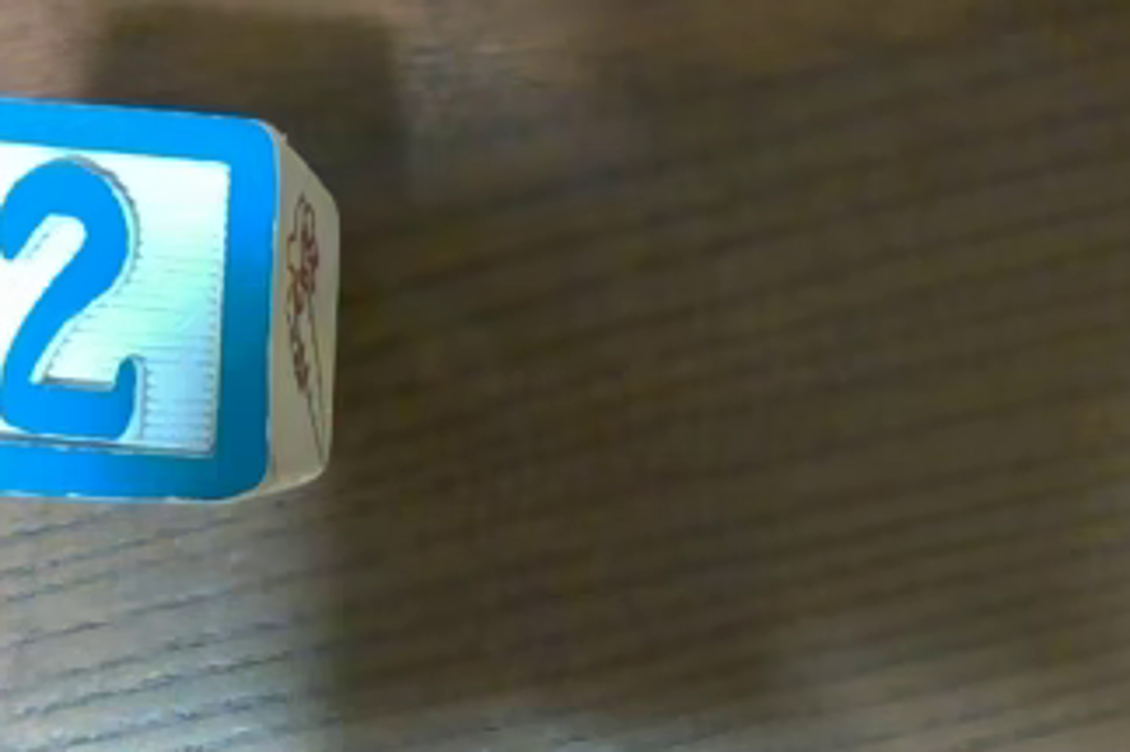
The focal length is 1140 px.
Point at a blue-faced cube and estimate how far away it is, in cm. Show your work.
Pixel: (106, 236)
Edge pixels: (98, 499), (114, 111)
Span in the image = sqrt((114 - 98)^2 + (499 - 111)^2) = 388 px
Real span: about 2.9 cm
Depth = focal length * real span / span in the image = 1140 * 2.9 / 388 = 8.5 cm
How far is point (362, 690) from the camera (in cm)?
12.1
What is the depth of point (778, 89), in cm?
11.8
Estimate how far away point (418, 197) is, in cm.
11.7
